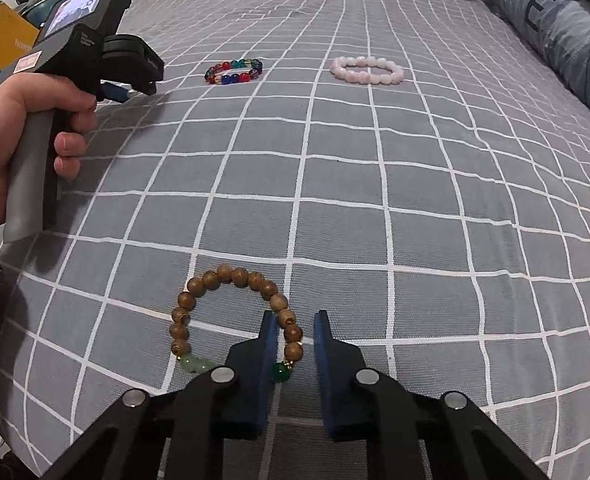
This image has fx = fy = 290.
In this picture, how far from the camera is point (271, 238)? 14.7 cm
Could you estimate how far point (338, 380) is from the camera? 7.6 cm
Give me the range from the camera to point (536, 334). 11.1 cm
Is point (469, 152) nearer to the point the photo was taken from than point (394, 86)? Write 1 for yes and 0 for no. 1
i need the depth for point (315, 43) 32.2 cm
